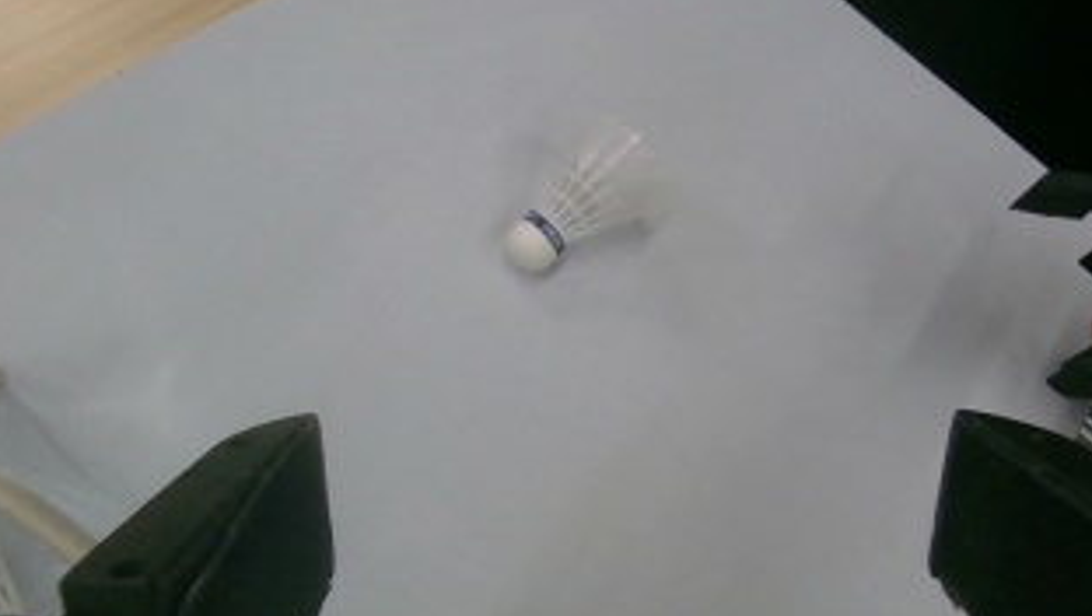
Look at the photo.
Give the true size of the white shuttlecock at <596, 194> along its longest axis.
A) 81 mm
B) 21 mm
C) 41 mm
A) 81 mm
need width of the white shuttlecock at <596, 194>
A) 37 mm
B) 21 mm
A) 37 mm
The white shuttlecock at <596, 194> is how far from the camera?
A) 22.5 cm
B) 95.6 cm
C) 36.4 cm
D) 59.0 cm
C) 36.4 cm
